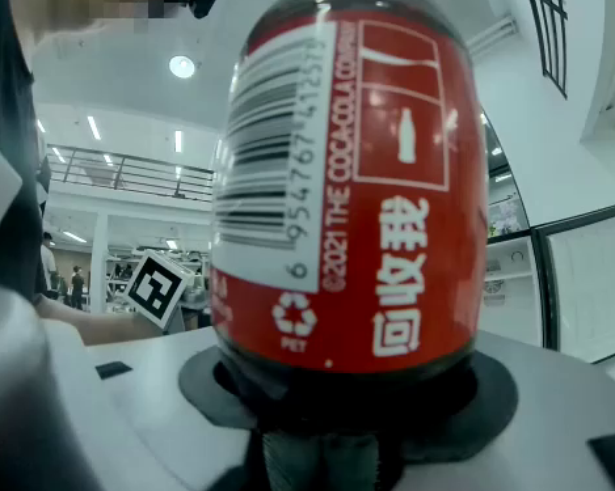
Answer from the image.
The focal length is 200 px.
Seen from the camera, the surface at column 236, row 279 lies at a depth of 5.9 cm.
The camera is separated from the surface at column 442, row 75 by 4.0 cm.
The picture puts the surface at column 491, row 248 at a depth of 50.2 cm.
The estimated distance from the surface at column 236, row 279 to the surface at column 442, row 75 is 9.2 cm.
From where the picture was taken, the surface at column 353, row 76 is about 4.1 cm away.
From the lens, the surface at column 169, row 244 is about 399.9 cm away.
The distance between the lens and the surface at column 508, row 232 is 45.8 cm.
The z-distance from the camera to the surface at column 358, row 202 is 4.4 cm.
